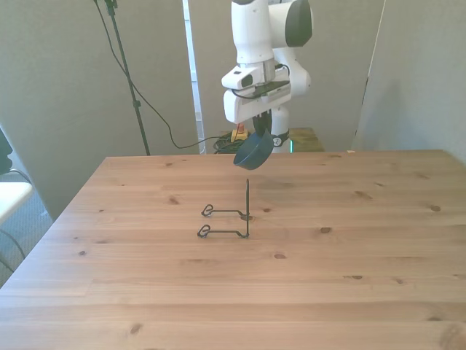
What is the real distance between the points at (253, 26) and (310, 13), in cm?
15.6
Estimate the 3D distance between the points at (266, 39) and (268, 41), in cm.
0.8
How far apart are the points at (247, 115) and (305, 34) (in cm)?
22.6
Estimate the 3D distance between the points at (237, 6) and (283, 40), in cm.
14.2
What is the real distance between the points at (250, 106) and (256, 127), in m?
0.078
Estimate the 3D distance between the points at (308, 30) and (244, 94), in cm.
20.7
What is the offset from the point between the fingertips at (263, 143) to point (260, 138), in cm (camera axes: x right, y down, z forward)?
-1.1, -1.0, -1.2
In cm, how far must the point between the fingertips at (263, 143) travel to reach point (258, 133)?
3.5
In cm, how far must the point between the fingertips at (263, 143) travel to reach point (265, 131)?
3.9
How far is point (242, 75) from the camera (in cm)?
63.3
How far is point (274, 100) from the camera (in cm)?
72.7
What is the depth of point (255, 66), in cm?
63.5
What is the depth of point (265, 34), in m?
0.609
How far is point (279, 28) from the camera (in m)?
0.654
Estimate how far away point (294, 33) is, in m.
0.651
